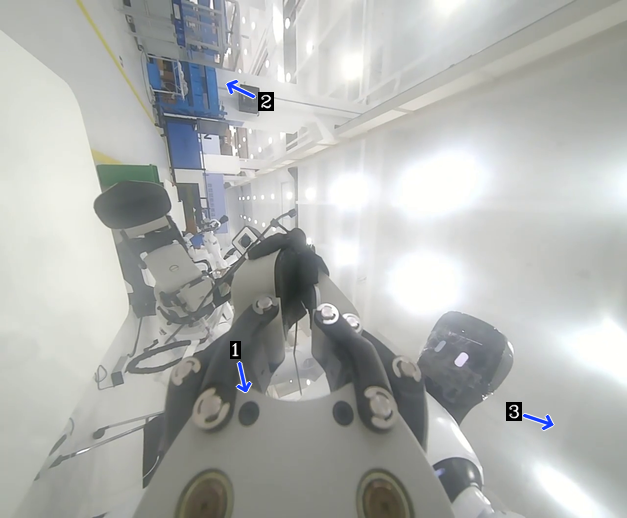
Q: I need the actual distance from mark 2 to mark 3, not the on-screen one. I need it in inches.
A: 259.0 in
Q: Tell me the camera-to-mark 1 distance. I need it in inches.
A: 2.8 in
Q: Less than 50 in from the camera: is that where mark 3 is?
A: no
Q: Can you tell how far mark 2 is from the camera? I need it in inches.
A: 168.4 in
